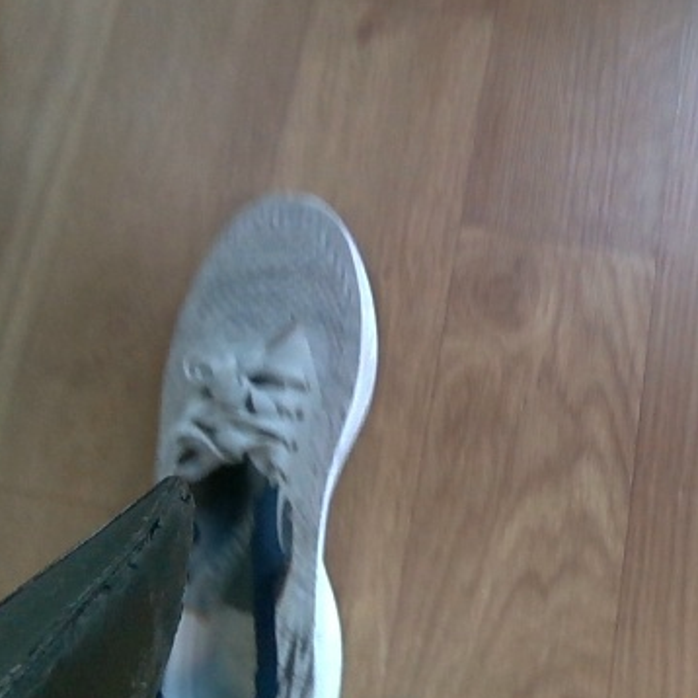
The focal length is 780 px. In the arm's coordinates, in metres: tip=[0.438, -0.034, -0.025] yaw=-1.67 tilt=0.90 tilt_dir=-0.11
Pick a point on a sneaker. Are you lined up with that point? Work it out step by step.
Sneaker: at (268, 400)
Where the gripper would land, going straight down: (446, 598)
Gap right in the picture ≈ -0.072 m
Gap up in the picture ≈ 0.066 m
Picture right, in the arm's axes = (cos(yaw), sin(yaw)) = (cos(-1.67), sin(-1.67)) = (-0.099, -0.995)
Picture up, in the arm's axes = (-sin(yaw), cos(yaw)) = (0.995, -0.099)
Move = gap right * picture right + gap up * picture up = -0.072 * (-0.099, -0.995) + 0.066 * (0.995, -0.099) = (0.073, 0.065) m
New position = tip + move = (0.438, -0.034) + (0.073, 0.065) = (0.511, 0.031) m
Distance to move = sqrt(0.073^2 + 0.065^2) = 0.098 m
Lined up (within 0.02 m)? 0.098 >= 0.02, so no
